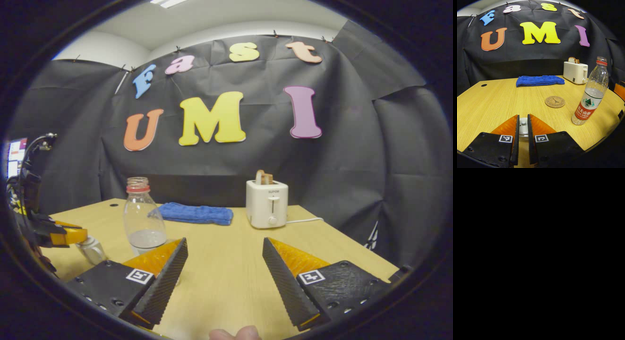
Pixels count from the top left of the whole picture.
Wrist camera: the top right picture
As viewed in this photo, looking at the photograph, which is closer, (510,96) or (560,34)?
(510,96)

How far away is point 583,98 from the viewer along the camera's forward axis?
169 millimetres

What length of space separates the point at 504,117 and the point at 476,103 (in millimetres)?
200

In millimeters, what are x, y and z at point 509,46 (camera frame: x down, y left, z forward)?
(-391, 261, 551)

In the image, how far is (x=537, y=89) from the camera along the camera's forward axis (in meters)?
0.463

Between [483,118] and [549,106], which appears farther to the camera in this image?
[549,106]

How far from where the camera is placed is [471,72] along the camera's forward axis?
0.548 meters

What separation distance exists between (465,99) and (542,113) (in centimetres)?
45.0

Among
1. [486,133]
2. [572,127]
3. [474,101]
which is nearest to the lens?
[486,133]

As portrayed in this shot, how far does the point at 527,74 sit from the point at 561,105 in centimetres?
46.8

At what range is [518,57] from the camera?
593 mm

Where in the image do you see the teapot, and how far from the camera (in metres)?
[523,129], 0.112 metres

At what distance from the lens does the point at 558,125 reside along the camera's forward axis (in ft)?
0.647

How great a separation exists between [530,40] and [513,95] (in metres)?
0.549

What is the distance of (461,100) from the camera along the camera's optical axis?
0.779 feet

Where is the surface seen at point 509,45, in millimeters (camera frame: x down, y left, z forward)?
(-407, 260, 547)

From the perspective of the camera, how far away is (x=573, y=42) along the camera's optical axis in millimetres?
561

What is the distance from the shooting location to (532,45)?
1.887 ft
